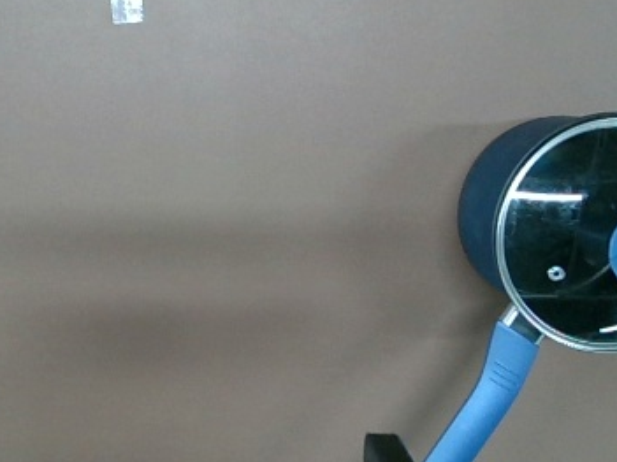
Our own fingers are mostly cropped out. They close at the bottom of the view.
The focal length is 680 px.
Is 100 centimeters more than the distance from the fingertips to the saucepan at (x=591, y=234)? Return JSON. -> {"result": true}
